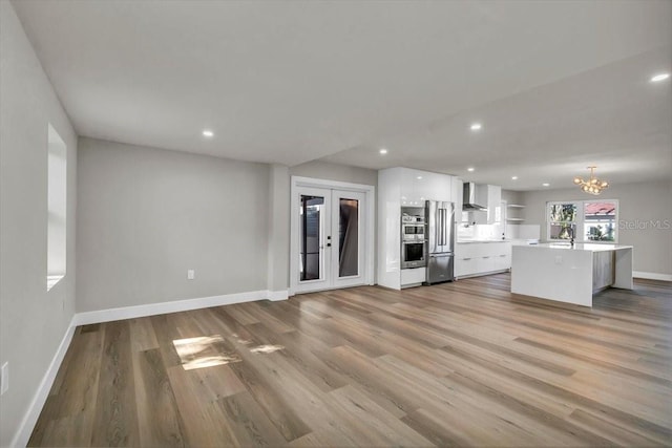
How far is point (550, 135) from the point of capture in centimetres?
406

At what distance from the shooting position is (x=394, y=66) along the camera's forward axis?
211cm

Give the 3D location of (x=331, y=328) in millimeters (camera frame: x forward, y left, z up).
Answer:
(3801, 56, -1243)

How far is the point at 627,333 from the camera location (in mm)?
3734

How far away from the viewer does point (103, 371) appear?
105 inches

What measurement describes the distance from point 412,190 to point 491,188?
11.9ft

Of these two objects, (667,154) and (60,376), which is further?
(667,154)

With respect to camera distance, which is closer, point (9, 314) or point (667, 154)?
point (9, 314)

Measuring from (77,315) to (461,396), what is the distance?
13.9ft

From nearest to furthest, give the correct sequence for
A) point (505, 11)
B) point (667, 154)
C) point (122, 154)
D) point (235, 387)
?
point (505, 11), point (235, 387), point (122, 154), point (667, 154)

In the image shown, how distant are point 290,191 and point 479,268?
5.24 m

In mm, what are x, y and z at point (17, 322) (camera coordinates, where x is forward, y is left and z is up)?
(1723, 1710, -530)

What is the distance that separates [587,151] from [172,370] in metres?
6.06

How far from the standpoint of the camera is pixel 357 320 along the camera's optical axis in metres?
4.16

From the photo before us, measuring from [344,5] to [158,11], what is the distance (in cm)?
92

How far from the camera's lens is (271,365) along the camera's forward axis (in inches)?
110

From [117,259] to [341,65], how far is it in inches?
147

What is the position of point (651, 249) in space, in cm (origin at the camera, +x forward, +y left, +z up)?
(783, -770, -61)

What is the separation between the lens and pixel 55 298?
2.69 m

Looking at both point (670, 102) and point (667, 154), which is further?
point (667, 154)

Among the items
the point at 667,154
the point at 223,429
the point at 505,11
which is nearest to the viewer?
the point at 505,11

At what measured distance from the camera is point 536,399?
2275 millimetres

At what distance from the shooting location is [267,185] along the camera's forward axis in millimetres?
5309
